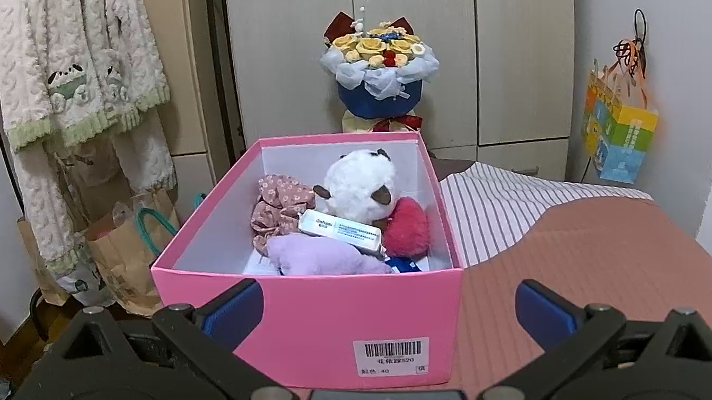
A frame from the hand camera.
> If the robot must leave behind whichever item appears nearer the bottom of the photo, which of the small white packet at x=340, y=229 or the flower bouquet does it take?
The flower bouquet.
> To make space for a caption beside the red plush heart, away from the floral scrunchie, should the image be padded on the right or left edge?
Right.
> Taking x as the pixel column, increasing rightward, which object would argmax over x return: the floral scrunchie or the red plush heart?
The red plush heart.
